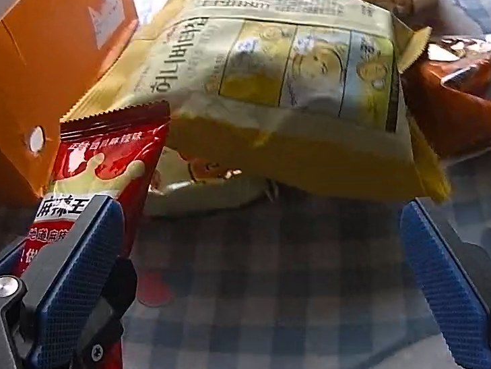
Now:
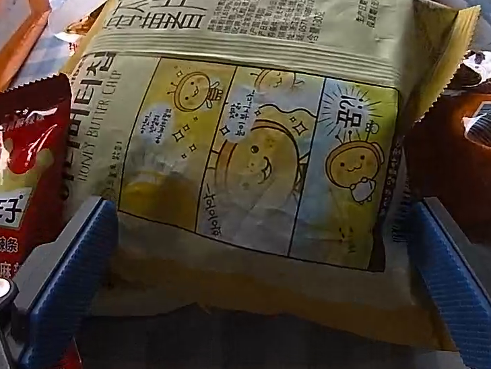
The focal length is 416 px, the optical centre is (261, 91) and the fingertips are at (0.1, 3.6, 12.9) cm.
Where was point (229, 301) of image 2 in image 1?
[290, 178]
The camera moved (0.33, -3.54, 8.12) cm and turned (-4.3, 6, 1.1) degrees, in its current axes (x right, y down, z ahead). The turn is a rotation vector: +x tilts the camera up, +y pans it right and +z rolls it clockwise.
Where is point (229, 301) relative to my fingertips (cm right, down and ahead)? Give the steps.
Match in image 1: (290, 178)
Lens distortion: too large to triangulate
Depth by eye ≈ 11.1 cm
Right of the camera ≈ -0.9 cm
Down from the camera ≈ 6.2 cm
From the fingertips = (right, down, depth) - fingertips = (-0.9, 6.2, 11.1) - (0.1, 3.6, 12.9) = (-1.0, 2.6, -1.8) cm
Between the fingers? no
